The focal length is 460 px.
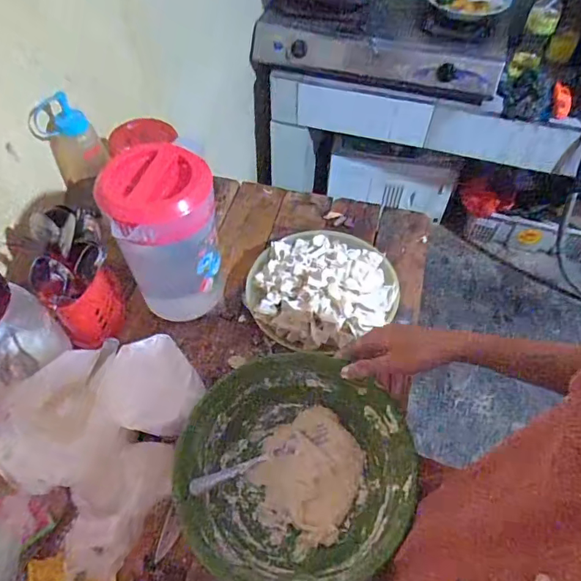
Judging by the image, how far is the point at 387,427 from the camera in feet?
1.677

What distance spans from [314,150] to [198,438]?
1.316m

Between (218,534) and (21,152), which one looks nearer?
(218,534)

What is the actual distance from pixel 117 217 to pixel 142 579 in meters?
0.389

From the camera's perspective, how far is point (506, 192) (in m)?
1.710

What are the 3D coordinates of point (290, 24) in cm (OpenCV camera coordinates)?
(-0.1, -80.3, 139.9)

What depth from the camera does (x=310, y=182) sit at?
180.2 cm

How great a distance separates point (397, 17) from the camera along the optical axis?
1.315 metres

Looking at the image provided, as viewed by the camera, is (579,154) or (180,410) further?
(579,154)

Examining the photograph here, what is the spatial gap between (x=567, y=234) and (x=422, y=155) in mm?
607

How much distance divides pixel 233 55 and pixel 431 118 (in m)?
0.622

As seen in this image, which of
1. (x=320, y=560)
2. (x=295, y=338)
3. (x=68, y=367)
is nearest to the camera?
(x=320, y=560)

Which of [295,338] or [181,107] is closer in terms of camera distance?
[295,338]

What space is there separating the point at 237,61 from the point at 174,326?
105.9cm

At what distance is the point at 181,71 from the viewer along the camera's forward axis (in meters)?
1.433

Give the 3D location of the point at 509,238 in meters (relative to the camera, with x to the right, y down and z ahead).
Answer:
(0.848, -0.200, 1.800)

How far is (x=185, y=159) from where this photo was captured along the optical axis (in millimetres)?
550

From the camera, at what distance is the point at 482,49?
1.346 metres

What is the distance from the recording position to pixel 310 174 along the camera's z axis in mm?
1769

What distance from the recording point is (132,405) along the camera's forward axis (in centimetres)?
48.9

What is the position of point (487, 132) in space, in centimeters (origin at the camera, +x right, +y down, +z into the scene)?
(58.7, -47.2, 138.5)

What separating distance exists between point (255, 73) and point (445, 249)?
3.144 feet

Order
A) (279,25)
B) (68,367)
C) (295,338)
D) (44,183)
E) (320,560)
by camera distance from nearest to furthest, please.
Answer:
(320,560)
(68,367)
(295,338)
(44,183)
(279,25)
